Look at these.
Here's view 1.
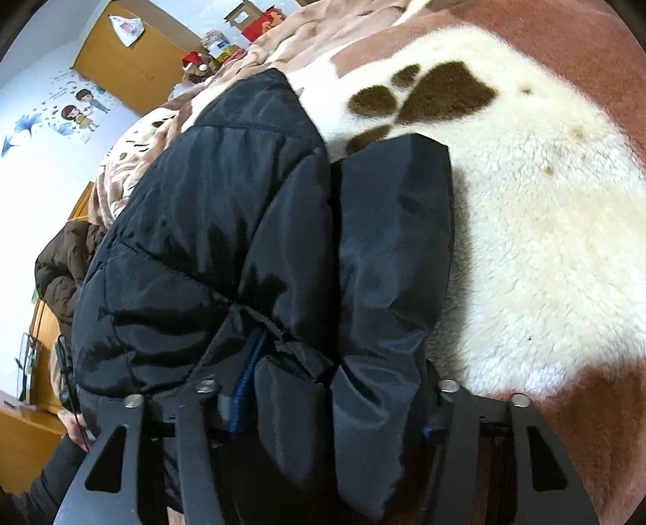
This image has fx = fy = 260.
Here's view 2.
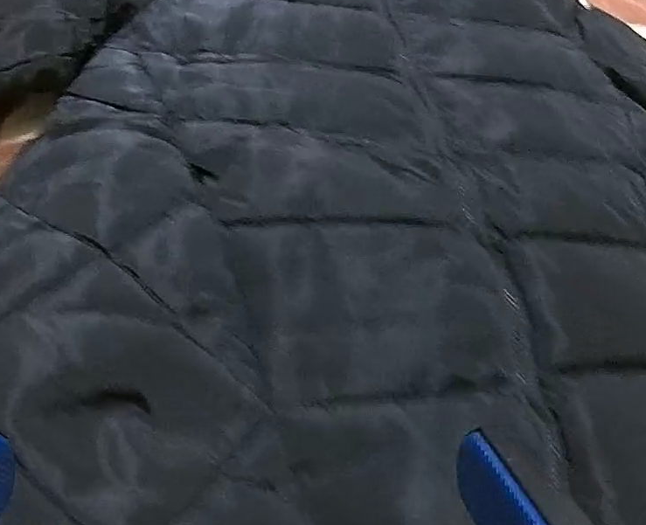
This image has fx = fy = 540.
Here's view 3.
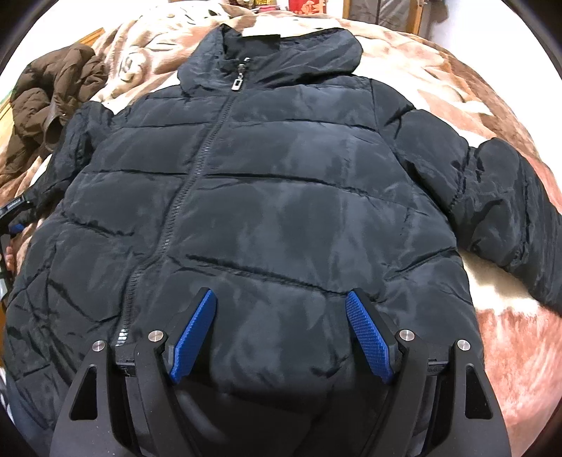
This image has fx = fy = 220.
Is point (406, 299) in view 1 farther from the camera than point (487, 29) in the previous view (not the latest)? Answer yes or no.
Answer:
no
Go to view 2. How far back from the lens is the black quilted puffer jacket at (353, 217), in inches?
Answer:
roughly 10.2 in
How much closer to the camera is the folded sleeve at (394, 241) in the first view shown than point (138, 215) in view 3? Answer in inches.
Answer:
3.2 in
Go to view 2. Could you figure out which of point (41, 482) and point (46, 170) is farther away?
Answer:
point (46, 170)
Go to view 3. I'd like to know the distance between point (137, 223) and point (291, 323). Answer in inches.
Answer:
roughly 6.0 in
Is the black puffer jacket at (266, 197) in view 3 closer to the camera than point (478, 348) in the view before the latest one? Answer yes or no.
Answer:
yes
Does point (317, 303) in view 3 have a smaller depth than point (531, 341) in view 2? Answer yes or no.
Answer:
yes
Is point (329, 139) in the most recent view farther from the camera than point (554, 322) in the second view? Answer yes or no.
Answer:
no
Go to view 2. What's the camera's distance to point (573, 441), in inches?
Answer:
roughly 8.2 in
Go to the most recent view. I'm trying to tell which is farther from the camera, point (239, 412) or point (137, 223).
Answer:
point (137, 223)
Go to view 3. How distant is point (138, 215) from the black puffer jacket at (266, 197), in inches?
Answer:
roughly 4.6 in
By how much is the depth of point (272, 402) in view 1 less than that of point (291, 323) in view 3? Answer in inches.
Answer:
1.6 in
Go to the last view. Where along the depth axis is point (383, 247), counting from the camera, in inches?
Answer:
roughly 5.2 in
